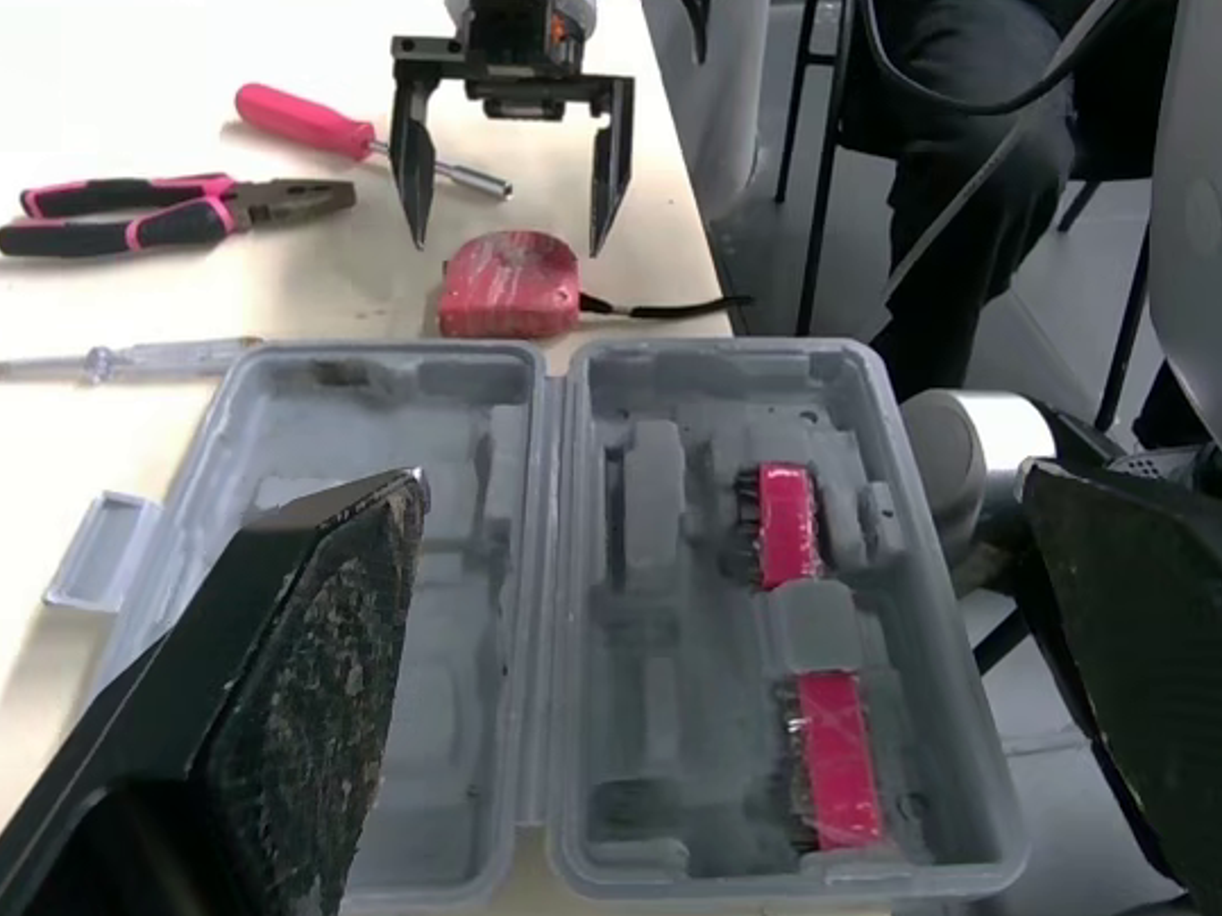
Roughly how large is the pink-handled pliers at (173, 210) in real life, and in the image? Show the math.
Actual size: about 15.2 cm
Edge pixels: (4, 227), (353, 192)
Size in the image = sqrt((353 - 4)^2 + (227 - 192)^2) = 351 px
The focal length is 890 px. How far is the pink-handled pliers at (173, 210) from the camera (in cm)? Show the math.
Depth = focal length * actual size / size in the image = 890 * 15.2 / 351 = 38.5 cm
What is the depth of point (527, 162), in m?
0.463
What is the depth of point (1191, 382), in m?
0.241
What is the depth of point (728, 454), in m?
0.313
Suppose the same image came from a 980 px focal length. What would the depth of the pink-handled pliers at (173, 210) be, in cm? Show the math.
Depth = focal length * actual size / size in the image = 980 * 15.2 / 351 = 42.4 cm
